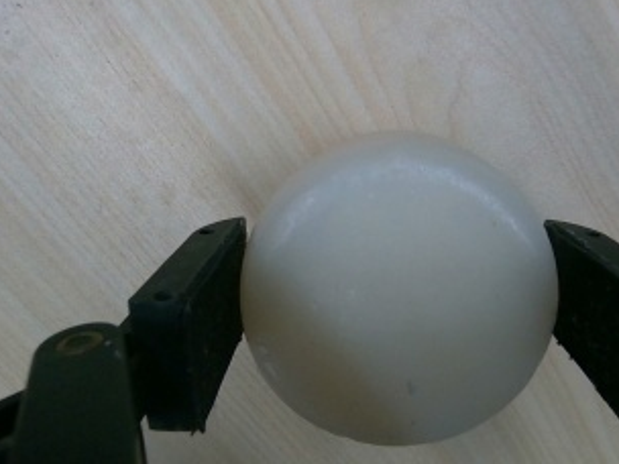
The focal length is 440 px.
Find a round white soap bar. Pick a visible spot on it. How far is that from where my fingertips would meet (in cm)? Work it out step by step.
Where the fingertips would meet: pixel (388, 245), depth ≈ 11.2 cm
Round white soap bar: pixel (400, 285), depth ≈ 7.6 cm
Forward = object depth - fingertip depth = 7.6 - 11.2 = -3.6 cm
Right of the fingertips ≈ -0.1 cm
Down from the fingertips ≈ 0.5 cm
Total distance = sqrt(forward^2 + right^2 + down^2) = sqrt((-3.6)^2 + (-0.1)^2 + 0.5^2) = 3.6 cm
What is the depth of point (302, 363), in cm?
8.0
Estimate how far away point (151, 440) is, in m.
0.126
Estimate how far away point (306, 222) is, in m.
0.076
